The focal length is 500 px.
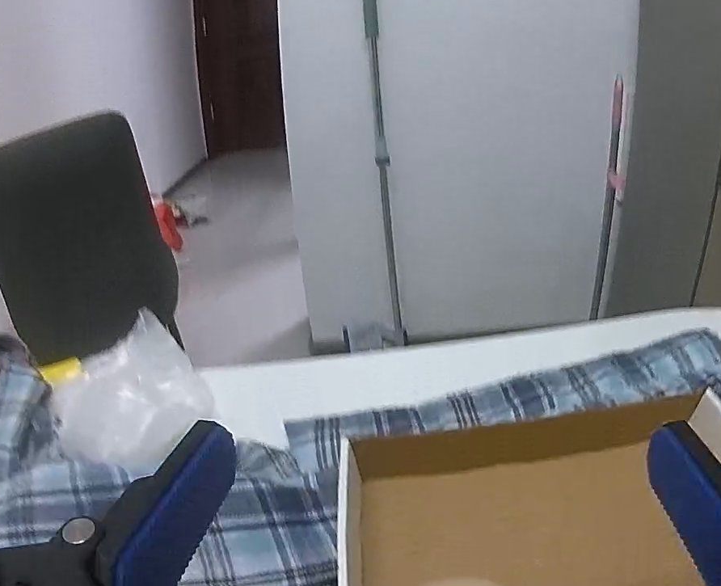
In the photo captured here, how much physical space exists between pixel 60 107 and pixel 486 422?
2461mm

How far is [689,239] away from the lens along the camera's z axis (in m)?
0.948

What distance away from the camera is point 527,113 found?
1.206 m

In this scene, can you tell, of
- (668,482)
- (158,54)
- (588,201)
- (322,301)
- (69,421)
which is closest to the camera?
(668,482)

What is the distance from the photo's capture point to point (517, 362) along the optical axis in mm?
392

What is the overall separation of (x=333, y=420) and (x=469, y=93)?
42.57 inches

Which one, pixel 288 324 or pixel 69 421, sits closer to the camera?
pixel 69 421

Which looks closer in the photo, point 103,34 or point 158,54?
point 103,34

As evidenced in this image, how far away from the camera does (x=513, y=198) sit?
4.345 feet

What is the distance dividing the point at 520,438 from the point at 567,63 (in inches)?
46.50

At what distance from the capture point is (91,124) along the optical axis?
0.781 meters

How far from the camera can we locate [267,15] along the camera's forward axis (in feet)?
11.081

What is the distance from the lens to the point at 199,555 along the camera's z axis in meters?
0.229

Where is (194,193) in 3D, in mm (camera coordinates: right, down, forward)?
(-1163, -668, 3260)

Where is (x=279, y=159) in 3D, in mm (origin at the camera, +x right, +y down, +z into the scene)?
(-654, -1027, 3761)

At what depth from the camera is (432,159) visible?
1.284m

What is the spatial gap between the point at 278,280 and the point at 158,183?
156.0 cm

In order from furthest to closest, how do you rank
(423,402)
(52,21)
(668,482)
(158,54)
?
(158,54), (52,21), (423,402), (668,482)

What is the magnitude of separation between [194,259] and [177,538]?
8.087ft

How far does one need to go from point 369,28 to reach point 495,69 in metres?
0.340

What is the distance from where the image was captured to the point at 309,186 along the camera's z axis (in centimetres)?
133.7

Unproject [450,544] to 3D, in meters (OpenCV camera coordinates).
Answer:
(0.046, 0.140, 0.249)

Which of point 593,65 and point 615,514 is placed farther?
point 593,65
